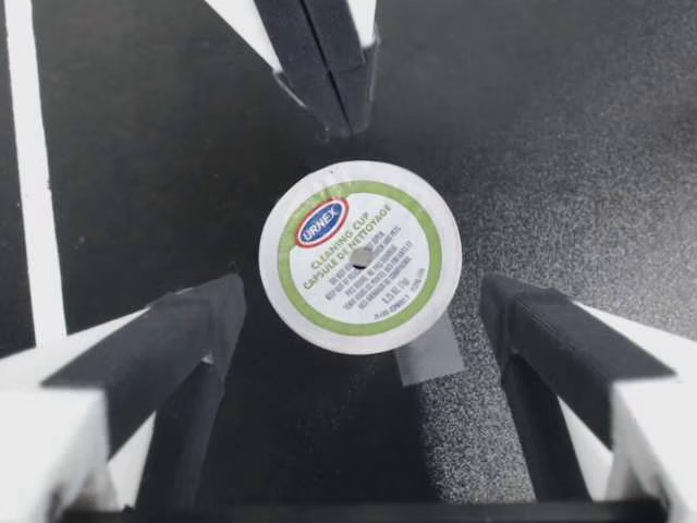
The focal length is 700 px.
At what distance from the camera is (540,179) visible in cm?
21.8

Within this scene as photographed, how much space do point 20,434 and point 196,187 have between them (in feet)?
0.535

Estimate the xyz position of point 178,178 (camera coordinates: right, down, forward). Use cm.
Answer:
(-6.1, -2.5, 22.0)

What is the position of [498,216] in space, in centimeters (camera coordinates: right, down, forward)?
(3.9, -1.3, 21.4)

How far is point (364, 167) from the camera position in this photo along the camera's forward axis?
0.168 meters

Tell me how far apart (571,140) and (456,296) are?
0.064 meters

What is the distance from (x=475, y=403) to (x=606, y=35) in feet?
0.431

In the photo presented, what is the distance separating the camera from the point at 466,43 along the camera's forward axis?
233 mm

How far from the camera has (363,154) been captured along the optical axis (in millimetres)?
221

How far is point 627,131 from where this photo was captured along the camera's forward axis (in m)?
0.222

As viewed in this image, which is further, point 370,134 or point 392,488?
point 370,134

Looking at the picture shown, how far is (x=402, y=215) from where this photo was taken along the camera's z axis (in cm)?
16.6

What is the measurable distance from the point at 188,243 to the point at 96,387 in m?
0.147

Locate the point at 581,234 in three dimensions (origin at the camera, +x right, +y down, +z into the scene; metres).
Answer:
(0.064, -0.007, 0.212)

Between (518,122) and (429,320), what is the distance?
0.095 m

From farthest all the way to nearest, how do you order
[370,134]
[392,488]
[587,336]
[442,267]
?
[370,134]
[392,488]
[442,267]
[587,336]

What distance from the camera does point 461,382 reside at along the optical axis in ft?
0.653

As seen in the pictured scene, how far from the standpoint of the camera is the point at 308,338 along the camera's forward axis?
155 mm

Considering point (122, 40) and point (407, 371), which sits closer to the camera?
point (407, 371)

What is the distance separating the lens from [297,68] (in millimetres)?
152

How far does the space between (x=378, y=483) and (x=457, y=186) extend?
0.092 metres

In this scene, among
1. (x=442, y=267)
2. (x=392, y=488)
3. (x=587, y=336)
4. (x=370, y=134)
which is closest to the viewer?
(x=587, y=336)

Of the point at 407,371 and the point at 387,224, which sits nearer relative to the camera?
the point at 387,224
